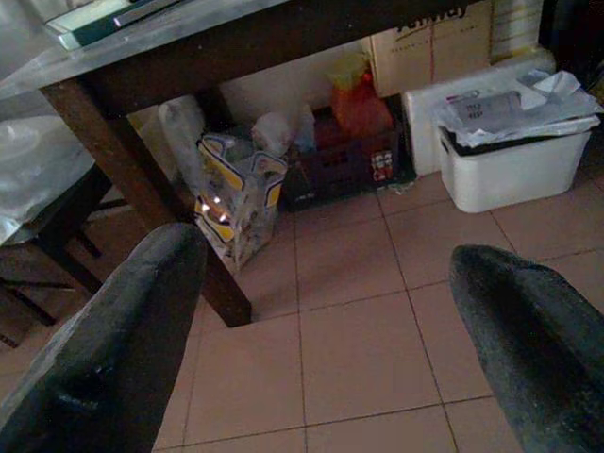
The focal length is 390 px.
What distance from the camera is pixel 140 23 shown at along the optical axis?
55.0 cm

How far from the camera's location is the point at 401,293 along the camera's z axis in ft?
3.11

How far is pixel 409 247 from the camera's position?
1.04 metres

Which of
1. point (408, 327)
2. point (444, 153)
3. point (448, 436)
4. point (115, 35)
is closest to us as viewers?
point (115, 35)

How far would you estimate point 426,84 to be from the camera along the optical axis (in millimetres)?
1045

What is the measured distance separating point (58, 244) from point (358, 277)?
714mm

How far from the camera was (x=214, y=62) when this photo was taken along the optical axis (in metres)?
0.55

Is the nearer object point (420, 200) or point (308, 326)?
point (308, 326)

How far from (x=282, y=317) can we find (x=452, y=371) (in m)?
0.42

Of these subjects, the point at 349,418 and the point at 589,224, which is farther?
the point at 589,224

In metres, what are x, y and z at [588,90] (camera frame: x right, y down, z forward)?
(0.736, -0.350, 0.994)

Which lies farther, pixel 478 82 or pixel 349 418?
pixel 478 82

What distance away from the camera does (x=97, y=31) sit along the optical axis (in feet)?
1.81

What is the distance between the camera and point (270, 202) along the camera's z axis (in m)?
1.07

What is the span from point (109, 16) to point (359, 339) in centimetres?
77.9

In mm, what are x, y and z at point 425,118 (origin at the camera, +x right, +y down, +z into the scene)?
(337, -299, 1076)

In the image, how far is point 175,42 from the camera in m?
0.53

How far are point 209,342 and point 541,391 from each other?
101.5 cm

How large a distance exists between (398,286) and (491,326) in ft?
3.00

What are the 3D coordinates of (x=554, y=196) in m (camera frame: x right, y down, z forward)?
(0.664, -0.075, 1.019)

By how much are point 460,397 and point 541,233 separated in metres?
0.47

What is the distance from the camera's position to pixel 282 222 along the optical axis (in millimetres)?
1252

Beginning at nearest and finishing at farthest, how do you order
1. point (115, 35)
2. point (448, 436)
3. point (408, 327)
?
point (115, 35) < point (448, 436) < point (408, 327)
